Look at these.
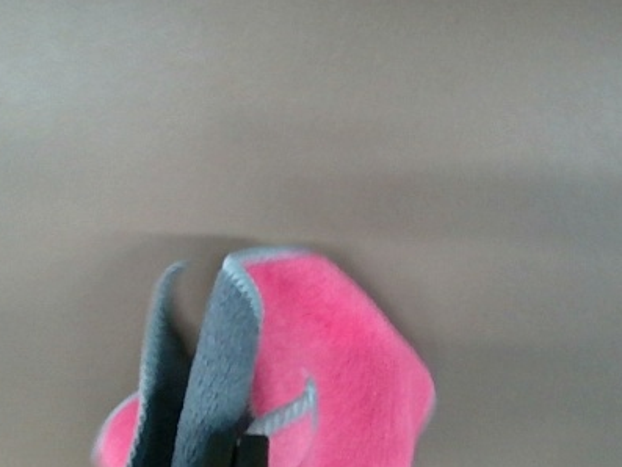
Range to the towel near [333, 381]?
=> It's 237mm away.
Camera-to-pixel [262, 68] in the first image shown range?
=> 265mm or so.
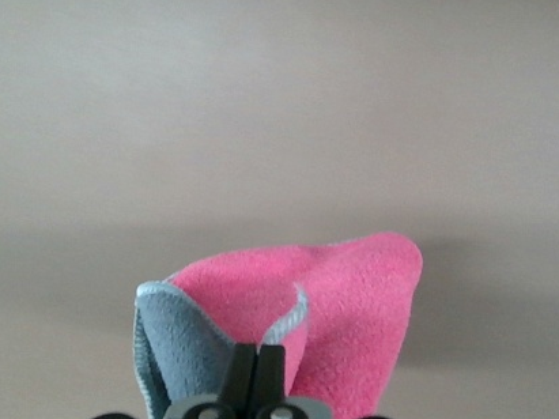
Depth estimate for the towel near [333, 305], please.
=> It's about 212mm away.
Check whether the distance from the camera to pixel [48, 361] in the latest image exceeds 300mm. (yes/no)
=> Yes
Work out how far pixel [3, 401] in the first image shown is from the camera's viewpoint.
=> That's 287mm.
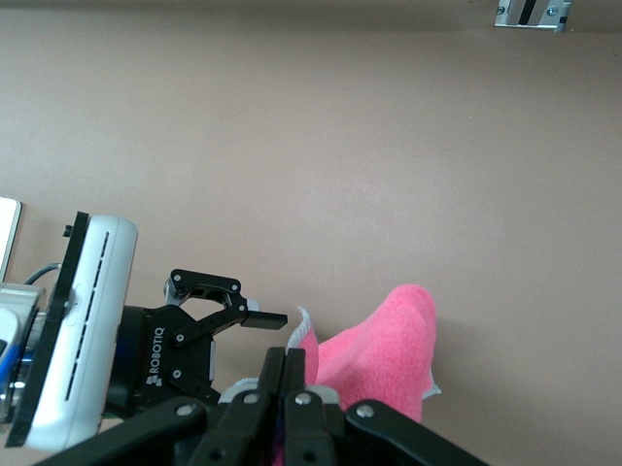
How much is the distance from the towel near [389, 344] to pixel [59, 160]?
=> Just about 735mm.
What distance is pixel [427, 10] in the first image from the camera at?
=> Around 263mm.
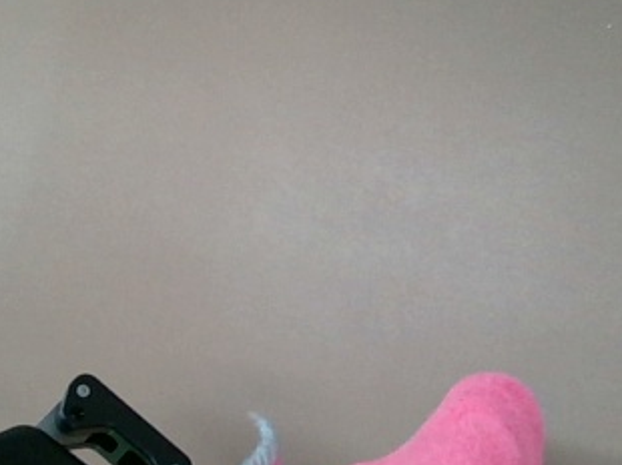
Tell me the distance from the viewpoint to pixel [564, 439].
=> 456mm from the camera.
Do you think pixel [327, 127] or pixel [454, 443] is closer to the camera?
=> Pixel [454, 443] is closest.
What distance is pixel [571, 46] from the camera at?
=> 495mm.
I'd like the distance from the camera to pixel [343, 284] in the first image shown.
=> Maybe 257mm.
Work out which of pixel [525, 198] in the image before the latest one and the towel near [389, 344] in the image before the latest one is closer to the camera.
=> That would be the towel near [389, 344] in the image before the latest one.
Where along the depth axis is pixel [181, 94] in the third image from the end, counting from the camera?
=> 463mm or so.
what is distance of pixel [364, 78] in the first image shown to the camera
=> 267mm.
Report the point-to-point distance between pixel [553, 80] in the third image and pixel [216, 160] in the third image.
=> That's roughly 468mm.
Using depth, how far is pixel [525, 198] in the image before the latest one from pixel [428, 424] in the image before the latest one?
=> Looks like 297mm.
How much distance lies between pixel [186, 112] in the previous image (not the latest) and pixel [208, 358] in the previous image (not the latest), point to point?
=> My estimate is 447mm.
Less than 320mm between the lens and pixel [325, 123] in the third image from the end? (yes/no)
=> No
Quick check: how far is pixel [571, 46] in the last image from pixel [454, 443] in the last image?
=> Looks like 306mm.
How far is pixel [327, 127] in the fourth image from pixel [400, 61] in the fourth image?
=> ~64mm
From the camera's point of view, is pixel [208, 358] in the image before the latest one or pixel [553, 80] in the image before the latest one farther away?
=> I think pixel [553, 80] in the image before the latest one.
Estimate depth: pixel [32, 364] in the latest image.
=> Looks like 556mm.
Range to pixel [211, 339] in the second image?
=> Around 159mm.
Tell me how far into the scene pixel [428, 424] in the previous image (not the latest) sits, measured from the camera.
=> Close to 448mm.
